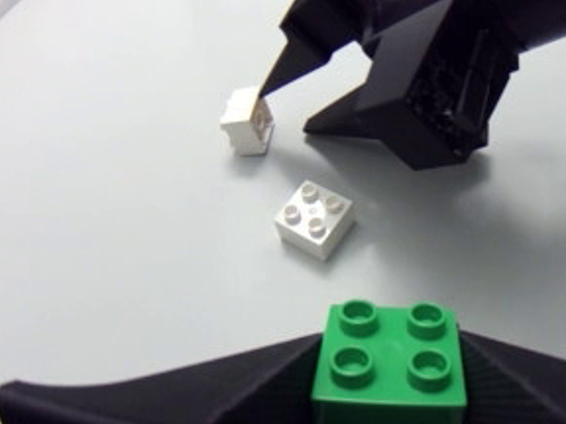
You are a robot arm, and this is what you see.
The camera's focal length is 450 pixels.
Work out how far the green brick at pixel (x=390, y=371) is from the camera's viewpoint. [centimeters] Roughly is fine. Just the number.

9

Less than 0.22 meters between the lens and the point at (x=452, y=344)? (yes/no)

Yes

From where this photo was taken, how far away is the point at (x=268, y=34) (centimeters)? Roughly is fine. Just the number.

37

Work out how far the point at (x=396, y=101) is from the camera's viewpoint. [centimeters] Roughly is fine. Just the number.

15

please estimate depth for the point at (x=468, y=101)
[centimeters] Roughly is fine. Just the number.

15

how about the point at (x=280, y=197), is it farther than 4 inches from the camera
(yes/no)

Yes

